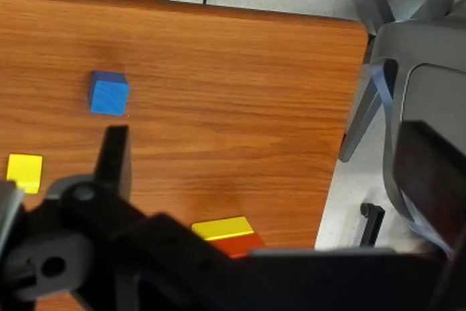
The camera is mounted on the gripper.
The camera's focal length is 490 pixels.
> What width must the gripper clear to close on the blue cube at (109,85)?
Around 1.3 inches across.
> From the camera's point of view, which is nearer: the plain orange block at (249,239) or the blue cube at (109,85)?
Closer: the blue cube
